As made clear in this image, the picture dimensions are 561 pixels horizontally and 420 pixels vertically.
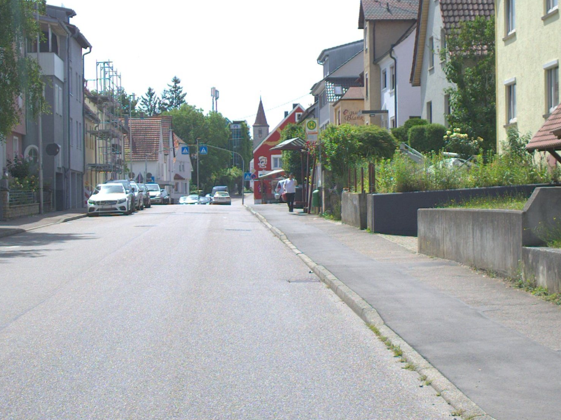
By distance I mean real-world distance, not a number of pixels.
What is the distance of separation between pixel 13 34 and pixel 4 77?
139cm

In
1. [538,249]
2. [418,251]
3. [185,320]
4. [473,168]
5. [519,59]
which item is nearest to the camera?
[185,320]

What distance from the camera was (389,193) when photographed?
105 ft

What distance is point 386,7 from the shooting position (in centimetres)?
7216

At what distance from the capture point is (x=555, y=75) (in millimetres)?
37612

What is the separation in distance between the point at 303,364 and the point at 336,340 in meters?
1.53

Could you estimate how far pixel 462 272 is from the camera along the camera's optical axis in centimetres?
1835

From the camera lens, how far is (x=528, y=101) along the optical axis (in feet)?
134

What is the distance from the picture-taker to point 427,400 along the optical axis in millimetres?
8954

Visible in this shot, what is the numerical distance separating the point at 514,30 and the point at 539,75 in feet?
11.8

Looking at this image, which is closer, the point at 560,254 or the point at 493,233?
the point at 560,254

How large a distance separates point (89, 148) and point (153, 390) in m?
64.9

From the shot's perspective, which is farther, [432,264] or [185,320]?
[432,264]

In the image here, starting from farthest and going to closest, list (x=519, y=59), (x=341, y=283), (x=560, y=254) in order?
(x=519, y=59) > (x=341, y=283) > (x=560, y=254)

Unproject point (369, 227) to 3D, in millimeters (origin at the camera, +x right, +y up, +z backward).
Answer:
(2242, -434, -32853)

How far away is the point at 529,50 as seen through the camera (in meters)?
40.6

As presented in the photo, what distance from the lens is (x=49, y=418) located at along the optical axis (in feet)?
26.8

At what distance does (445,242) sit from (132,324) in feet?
35.5

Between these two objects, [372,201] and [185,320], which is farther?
[372,201]

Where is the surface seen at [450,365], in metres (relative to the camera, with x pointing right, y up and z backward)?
(1.32, -1.21, -10.23)

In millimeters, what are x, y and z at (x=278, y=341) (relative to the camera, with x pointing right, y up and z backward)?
(-14, -1199, -11949)

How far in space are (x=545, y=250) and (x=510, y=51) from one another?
28660 mm

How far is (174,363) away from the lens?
10535mm
